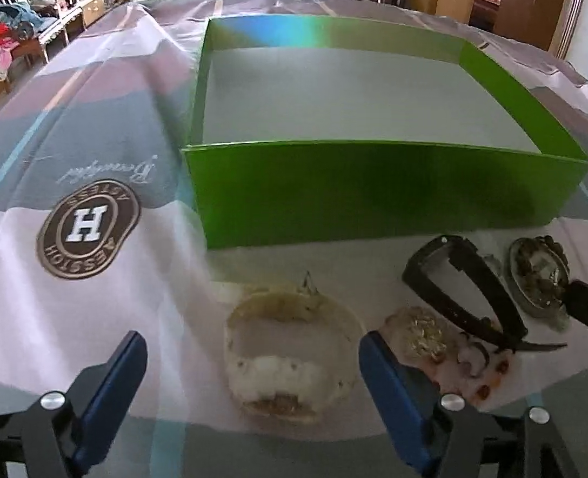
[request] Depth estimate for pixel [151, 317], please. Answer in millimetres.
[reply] 159 mm.
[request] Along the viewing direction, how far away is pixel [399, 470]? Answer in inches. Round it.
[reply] 5 in.
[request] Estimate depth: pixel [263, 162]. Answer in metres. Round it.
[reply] 0.14 m.
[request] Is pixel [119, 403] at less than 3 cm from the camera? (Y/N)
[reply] N.
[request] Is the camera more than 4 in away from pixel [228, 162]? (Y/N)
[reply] Y.
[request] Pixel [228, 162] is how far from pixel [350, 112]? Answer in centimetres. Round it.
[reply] 18 cm.
